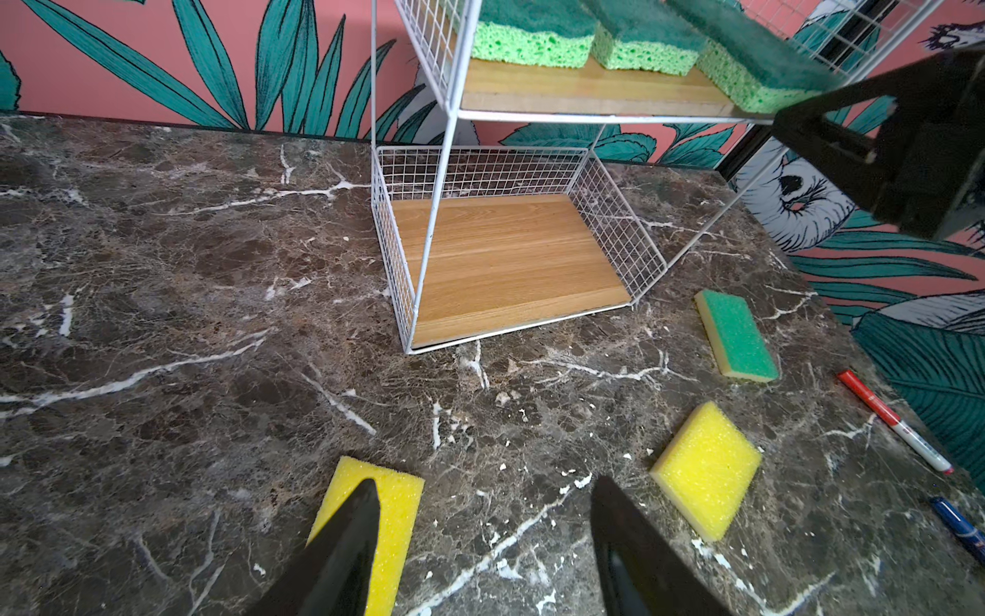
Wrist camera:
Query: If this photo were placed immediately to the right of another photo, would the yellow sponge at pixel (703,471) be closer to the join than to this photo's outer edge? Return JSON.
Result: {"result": "no"}
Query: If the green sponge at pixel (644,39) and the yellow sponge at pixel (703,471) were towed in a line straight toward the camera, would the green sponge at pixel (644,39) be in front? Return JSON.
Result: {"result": "yes"}
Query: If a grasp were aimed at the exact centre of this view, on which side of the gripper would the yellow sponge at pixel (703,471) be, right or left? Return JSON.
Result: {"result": "right"}
